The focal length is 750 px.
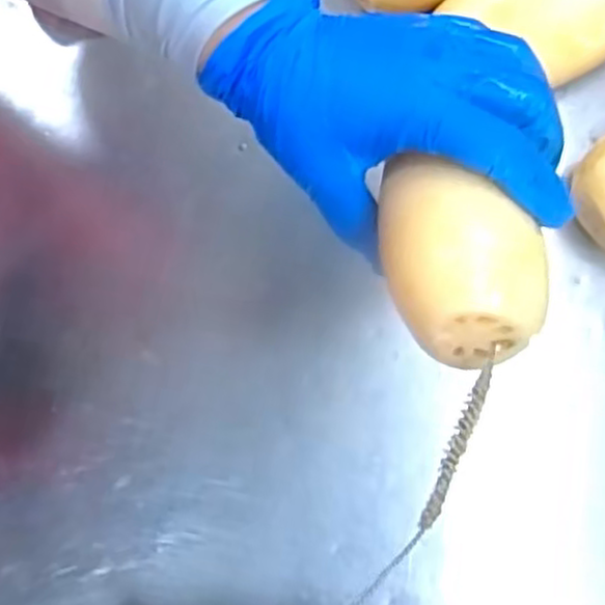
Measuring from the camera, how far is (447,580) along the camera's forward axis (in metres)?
0.474

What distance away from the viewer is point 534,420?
47.9 centimetres

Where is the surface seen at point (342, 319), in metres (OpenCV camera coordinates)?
(0.024, 0.007, 0.473)

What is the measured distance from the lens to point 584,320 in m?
0.479

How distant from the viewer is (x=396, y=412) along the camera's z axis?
0.477 meters

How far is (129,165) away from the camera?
48.8 cm

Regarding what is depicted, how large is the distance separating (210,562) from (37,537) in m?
0.104

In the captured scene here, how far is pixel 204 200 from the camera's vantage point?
48.5 centimetres

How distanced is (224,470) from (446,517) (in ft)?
0.439

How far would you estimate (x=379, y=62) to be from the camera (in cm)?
29.0

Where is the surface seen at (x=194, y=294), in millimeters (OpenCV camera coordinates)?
(-68, -8, 481)

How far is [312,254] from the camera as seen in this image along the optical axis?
0.480 meters

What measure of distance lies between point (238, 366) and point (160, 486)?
0.083 m

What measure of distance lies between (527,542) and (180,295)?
0.252m

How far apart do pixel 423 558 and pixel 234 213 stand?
0.233 m

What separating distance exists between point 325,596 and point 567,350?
0.203m

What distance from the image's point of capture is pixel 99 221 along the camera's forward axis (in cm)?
48.3

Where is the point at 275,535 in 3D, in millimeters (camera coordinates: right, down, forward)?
(-16, 131, 475)
